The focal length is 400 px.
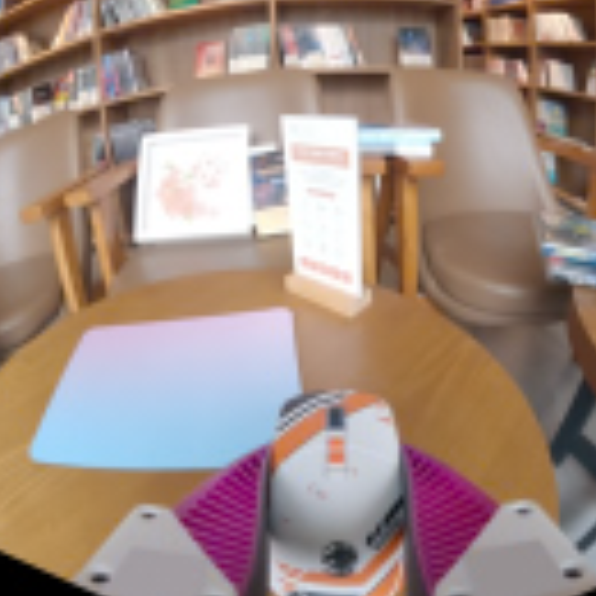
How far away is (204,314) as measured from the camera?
1.538 ft

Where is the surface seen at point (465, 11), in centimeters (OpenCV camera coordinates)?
(157.7, -287.8, 296.8)

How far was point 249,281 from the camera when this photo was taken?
52.5 cm

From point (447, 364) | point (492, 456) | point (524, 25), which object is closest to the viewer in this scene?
point (492, 456)

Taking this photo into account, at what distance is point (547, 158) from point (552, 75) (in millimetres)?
619

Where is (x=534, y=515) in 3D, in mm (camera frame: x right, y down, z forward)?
(63, 61, 84)

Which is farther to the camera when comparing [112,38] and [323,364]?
[112,38]

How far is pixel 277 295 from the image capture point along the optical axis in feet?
1.610

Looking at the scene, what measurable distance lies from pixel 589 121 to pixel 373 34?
1.646 metres

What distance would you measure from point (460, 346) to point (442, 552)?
33.0cm

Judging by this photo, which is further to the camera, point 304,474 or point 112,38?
point 112,38

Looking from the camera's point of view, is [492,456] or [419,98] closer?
[492,456]

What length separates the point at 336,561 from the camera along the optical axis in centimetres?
12.1

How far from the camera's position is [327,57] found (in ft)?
5.175

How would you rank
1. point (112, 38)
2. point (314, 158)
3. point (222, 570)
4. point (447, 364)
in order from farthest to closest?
point (112, 38) > point (314, 158) > point (447, 364) > point (222, 570)

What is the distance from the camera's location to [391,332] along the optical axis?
0.410 metres

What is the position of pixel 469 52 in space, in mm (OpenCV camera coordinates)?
(1684, -2523, 3255)

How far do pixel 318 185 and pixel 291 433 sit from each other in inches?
12.57

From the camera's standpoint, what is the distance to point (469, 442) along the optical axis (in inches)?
11.05

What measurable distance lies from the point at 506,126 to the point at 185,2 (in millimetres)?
1630

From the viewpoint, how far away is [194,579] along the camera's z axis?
7.1 cm

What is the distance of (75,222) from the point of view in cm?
91.8

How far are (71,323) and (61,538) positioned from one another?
318mm
